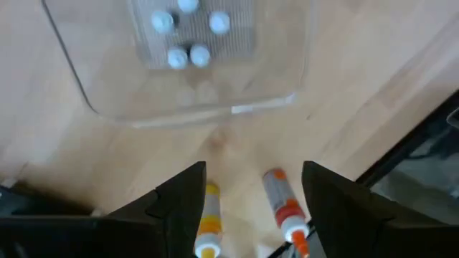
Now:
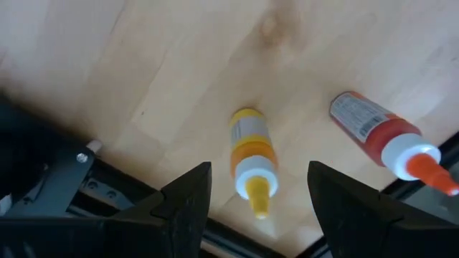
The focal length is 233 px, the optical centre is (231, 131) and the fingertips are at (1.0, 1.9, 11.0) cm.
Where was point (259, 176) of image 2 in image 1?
[208, 247]
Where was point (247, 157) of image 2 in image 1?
[203, 233]
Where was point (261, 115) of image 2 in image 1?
[216, 190]
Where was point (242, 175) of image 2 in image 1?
[199, 247]
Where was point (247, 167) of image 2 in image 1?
[203, 241]
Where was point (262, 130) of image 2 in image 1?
[215, 208]
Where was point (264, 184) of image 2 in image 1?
[211, 253]
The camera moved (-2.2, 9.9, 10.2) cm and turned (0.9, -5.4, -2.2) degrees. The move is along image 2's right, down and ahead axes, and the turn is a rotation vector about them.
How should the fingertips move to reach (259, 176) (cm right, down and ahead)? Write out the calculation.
Same point in image 1: (208, 247)
Lens distortion: small
Corrected for the turn = (208, 247) rotated by (-0.9, 5.4, 2.2) degrees = (225, 250)
Disparity in y = 250 - 176 = 74 px
Pixels from centre = 250 - 131 = 119 px
Depth = (focal length · move down - pixels from centre · move ahead) / disparity = (233 · 9.9 - 119 · 10.2) / 74 = (2306.7 - 1213.8) / 74 = 1092.9 / 74 = 14.8 cm
Right of the camera = (x - centre x) · depth / focal length = (259 - 231) · 14.8 / 233 = 1.8 cm
Down from the camera = (y - centre y) · depth / focal length = (176 - 131) · 14.8 / 233 = 2.9 cm
From the fingertips = (right, down, depth) - fingertips = (1.8, 2.9, 14.8) - (1.0, 1.9, 11.0) = (0.8, 1.0, 3.8) cm
Between the fingers? no
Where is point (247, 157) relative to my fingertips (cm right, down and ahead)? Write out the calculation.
Same point in image 1: (203, 233)
Lens distortion: small
Corrected for the turn = (203, 233) rotated by (-0.9, 5.4, 2.2) degrees = (221, 236)
Disparity in y = 236 - 157 = 79 px
Pixels from centre = 236 - 131 = 105 px
Depth = (focal length · move down - pixels from centre · move ahead) / disparity = (233 · 9.9 - 105 · 10.2) / 79 = (2306.7 - 1071) / 79 = 1235.7 / 79 = 15.6 cm
Right of the camera = (x - centre x) · depth / focal length = (247 - 231) · 15.6 / 233 = 1.1 cm
Down from the camera = (y - centre y) · depth / focal length = (157 - 131) · 15.6 / 233 = 1.7 cm
From the fingertips = (right, down, depth) - fingertips = (1.1, 1.7, 15.6) - (1.0, 1.9, 11.0) = (0.1, -0.2, 4.6) cm
Between the fingers? no
